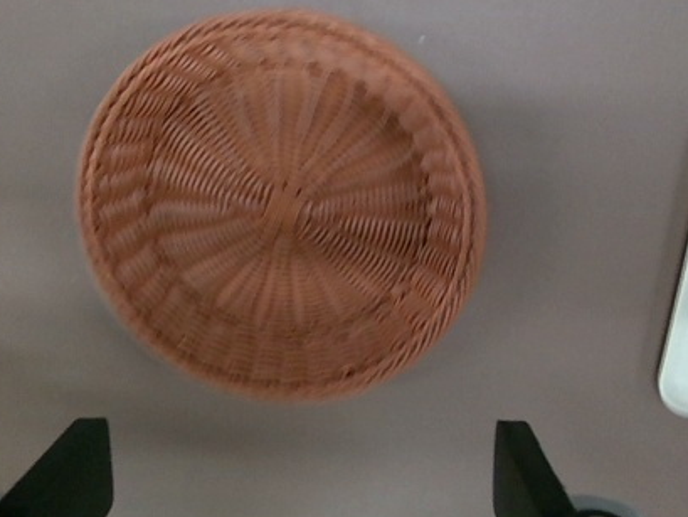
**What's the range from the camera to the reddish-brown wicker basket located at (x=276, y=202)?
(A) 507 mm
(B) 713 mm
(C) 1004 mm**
A

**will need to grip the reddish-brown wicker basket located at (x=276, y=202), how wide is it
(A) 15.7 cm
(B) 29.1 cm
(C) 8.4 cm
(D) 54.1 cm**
B

